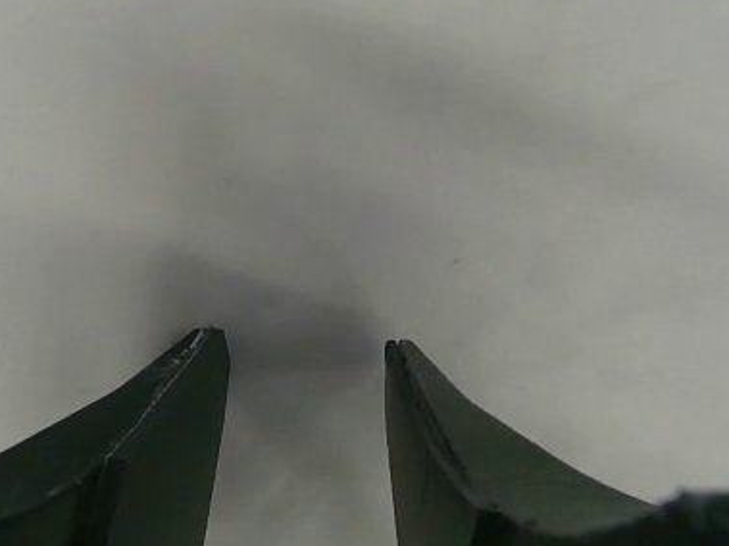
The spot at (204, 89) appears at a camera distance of 13.5 centimeters.
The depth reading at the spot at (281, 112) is 13.9 centimeters.
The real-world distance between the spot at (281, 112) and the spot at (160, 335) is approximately 4.9 centimeters.
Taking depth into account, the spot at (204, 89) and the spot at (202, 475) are 6.8 centimeters apart.
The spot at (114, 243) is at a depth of 13.9 centimeters.
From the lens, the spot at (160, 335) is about 14.6 centimeters away.
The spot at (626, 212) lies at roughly 15.8 centimeters from the camera.
